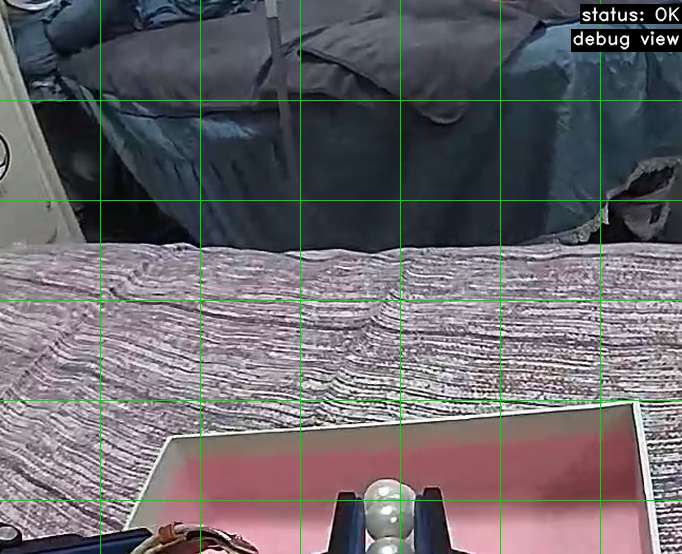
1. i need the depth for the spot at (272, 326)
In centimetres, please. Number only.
41.2
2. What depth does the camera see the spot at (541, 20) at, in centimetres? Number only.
75.8
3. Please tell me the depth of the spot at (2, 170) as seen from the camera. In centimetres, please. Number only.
138.0
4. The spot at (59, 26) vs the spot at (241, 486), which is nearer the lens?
spot at (241, 486)
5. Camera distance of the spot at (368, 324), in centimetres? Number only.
38.0
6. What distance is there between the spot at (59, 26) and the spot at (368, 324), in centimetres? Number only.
175.2
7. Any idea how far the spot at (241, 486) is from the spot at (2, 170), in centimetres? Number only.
138.5
